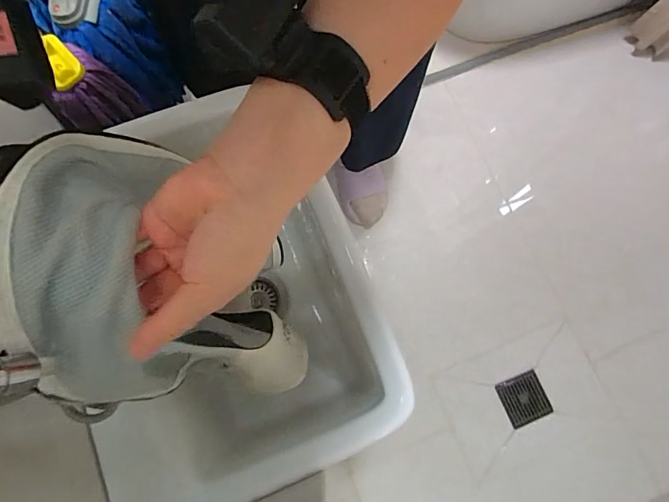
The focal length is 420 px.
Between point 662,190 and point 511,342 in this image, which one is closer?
point 511,342

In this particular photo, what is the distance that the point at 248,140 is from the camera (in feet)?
0.751

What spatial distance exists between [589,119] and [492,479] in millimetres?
954

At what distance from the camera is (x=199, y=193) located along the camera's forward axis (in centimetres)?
22.8

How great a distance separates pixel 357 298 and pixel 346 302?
168mm

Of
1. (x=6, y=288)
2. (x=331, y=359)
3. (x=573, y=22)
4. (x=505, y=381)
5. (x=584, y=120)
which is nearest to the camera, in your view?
(x=6, y=288)

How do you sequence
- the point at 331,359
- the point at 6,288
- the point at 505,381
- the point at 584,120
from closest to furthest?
the point at 6,288
the point at 331,359
the point at 505,381
the point at 584,120

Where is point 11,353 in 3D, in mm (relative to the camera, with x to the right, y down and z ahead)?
(-176, 56, 229)

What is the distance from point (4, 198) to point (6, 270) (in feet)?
0.129

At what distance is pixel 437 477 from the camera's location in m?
0.843

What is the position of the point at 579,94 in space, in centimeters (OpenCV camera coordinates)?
(66.7, -42.6, 114.7)

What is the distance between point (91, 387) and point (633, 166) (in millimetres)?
1316

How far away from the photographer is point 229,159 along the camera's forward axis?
0.226 metres

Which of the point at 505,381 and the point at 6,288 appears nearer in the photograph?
the point at 6,288

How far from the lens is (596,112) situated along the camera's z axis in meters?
1.143

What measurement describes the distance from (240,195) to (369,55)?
0.368 ft

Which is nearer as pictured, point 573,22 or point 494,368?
point 494,368

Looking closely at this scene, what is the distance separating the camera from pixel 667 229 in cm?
105.9

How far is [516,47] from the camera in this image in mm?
1044

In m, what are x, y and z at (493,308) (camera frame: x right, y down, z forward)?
(0.354, 0.127, 0.937)

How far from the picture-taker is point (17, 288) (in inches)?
8.81

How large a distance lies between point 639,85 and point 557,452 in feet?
3.037

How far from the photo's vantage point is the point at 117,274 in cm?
24.3
